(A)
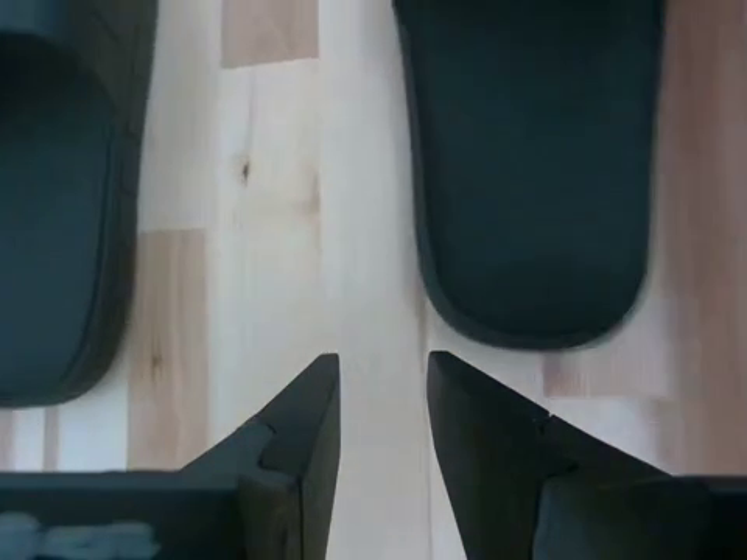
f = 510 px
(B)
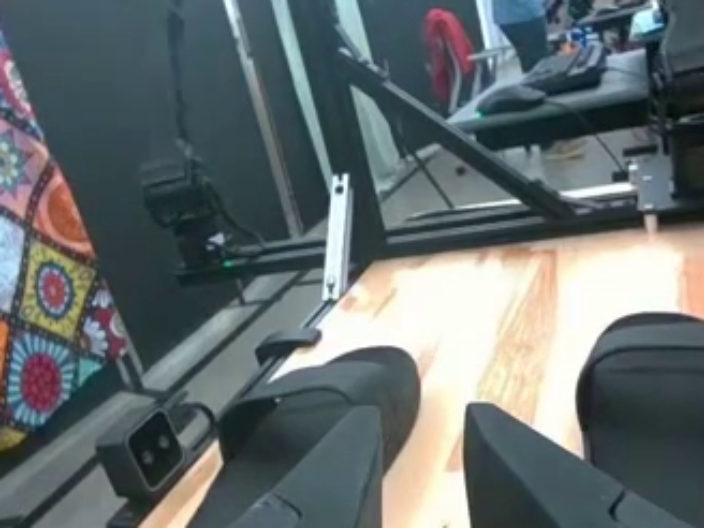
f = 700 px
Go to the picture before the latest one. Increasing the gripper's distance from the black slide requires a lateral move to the left.
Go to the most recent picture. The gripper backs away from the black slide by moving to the left.
